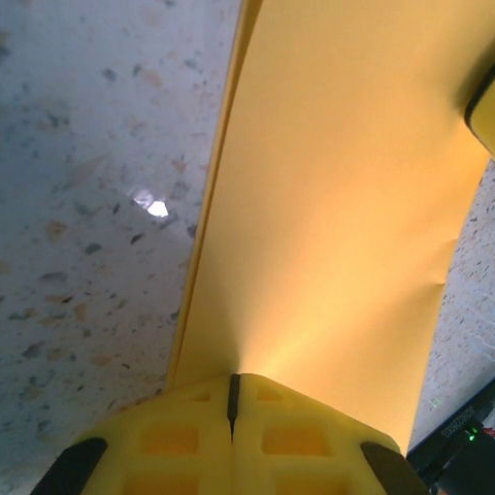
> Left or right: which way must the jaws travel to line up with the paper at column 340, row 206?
Right.
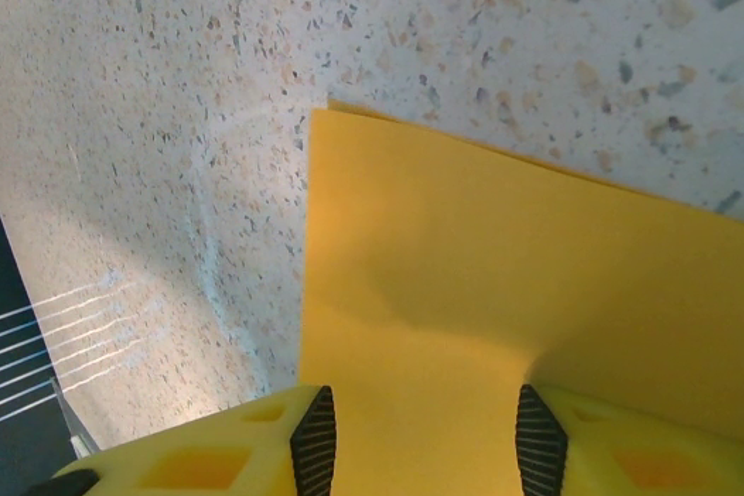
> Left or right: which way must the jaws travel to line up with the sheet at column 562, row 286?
Right.
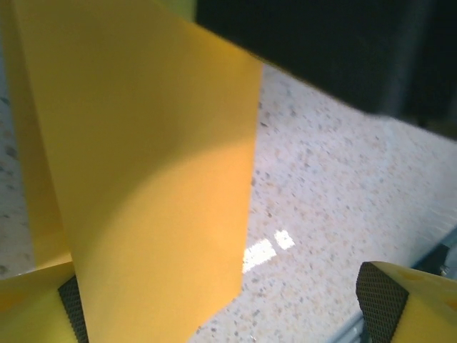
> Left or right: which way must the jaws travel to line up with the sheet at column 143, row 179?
Left.
